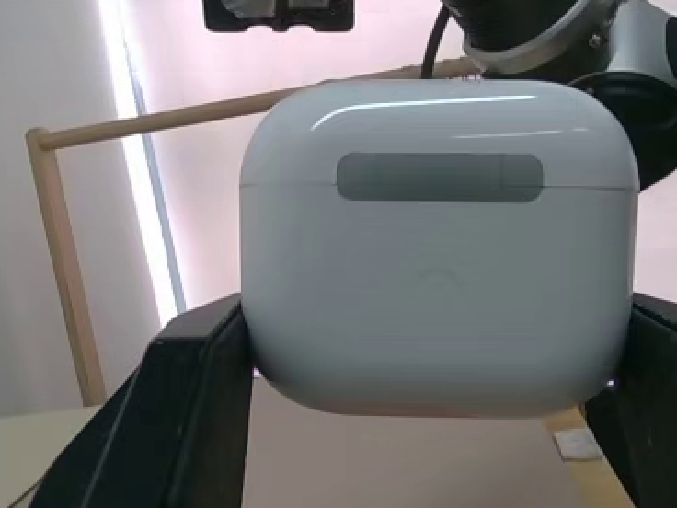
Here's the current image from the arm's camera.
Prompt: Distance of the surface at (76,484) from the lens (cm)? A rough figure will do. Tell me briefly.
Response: It's about 6 cm away.

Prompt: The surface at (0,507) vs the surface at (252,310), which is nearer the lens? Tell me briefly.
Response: That would be the surface at (252,310).

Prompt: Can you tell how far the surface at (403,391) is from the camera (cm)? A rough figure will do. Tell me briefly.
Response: Looks like 9 cm.

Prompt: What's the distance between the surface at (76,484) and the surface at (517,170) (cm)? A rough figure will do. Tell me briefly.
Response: That's roughly 6 cm.

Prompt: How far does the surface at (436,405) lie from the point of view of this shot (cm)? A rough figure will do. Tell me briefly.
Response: The camera is 9 cm from the surface at (436,405).

